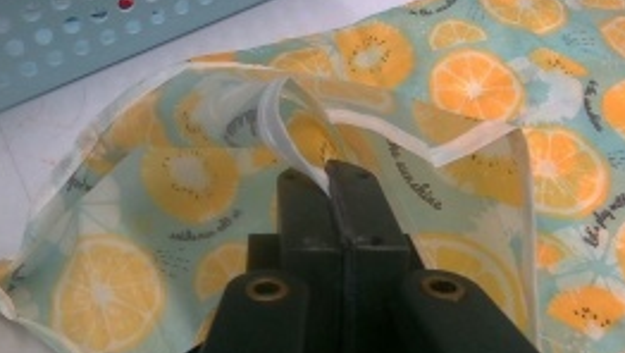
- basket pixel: (67, 22)
